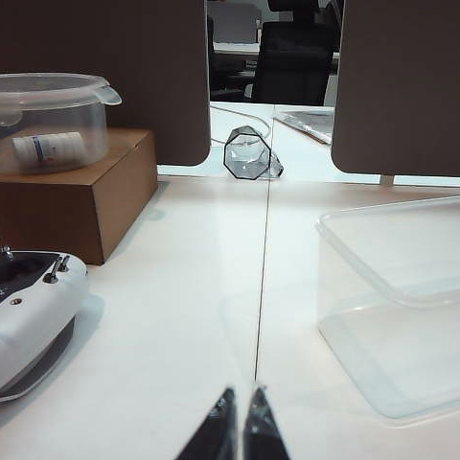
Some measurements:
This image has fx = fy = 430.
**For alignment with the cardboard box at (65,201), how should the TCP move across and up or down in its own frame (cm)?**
It's 23.0 cm to the left and 11.8 cm down.

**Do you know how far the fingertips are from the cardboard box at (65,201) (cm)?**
That's about 43.9 cm.

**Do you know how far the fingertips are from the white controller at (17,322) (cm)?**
That's about 26.1 cm.

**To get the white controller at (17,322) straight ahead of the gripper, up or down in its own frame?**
Move down.

